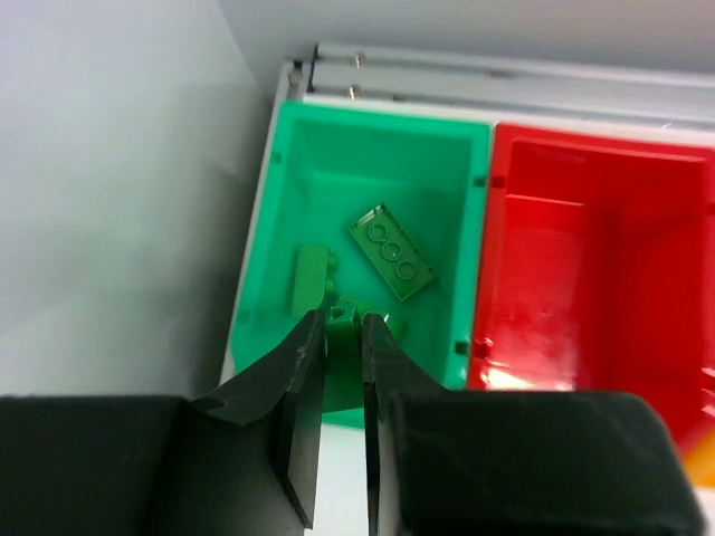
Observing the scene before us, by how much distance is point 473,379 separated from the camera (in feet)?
0.695

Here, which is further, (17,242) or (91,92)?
(91,92)

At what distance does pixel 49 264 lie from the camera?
0.205 meters

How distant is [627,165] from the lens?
237mm

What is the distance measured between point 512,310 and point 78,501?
286 mm

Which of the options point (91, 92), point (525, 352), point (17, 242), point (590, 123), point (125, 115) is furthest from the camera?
point (590, 123)

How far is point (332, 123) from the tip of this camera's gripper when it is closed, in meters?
0.139

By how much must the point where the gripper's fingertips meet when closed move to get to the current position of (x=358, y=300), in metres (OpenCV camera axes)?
(0.004, 0.001, 0.141)

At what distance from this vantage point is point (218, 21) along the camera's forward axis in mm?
341

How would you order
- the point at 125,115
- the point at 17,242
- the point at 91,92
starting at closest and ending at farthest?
the point at 17,242 → the point at 91,92 → the point at 125,115

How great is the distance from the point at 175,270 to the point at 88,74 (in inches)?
5.52

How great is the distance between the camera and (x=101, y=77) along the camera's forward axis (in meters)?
0.224

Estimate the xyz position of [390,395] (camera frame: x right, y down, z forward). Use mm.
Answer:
(5, 22, 77)

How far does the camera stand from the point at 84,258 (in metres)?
0.226

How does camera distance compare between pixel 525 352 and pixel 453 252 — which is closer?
pixel 453 252

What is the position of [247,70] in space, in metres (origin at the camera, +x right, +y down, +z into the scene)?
(-0.105, -0.189, 0.404)

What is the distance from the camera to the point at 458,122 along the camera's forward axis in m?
0.239

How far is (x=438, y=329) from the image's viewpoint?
0.262 m

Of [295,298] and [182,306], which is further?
[182,306]

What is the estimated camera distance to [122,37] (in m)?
0.236

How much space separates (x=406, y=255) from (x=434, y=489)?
0.881ft

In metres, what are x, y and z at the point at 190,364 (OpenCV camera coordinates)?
(-0.138, 0.074, 0.354)

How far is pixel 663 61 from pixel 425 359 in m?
0.292

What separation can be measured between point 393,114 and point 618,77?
21.1 centimetres

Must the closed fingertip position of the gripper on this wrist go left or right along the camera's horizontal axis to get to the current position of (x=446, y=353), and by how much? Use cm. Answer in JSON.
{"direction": "right", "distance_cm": 5.0}

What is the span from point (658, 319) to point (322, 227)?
0.213 metres

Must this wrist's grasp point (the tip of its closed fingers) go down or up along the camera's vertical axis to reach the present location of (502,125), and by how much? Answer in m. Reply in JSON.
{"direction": "up", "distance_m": 0.096}
